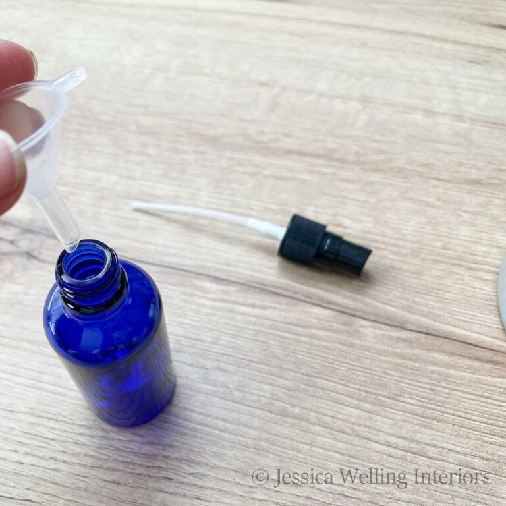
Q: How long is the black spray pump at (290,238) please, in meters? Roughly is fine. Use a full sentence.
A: The maximum extent of the black spray pump at (290,238) is roughly 0.09 meters.
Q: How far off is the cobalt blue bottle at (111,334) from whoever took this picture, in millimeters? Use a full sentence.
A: The distance from the camera to the cobalt blue bottle at (111,334) is 261 millimeters.
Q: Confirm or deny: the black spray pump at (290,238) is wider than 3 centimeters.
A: No.
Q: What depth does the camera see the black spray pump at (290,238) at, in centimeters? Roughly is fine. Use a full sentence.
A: The black spray pump at (290,238) lies at roughly 32 centimeters from the camera.
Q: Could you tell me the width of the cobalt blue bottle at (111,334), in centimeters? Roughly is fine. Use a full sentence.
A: To fit around the cobalt blue bottle at (111,334), the fingers should spread 4 centimeters.
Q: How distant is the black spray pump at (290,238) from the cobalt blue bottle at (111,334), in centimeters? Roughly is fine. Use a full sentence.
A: The cobalt blue bottle at (111,334) and the black spray pump at (290,238) are 9 centimeters apart.
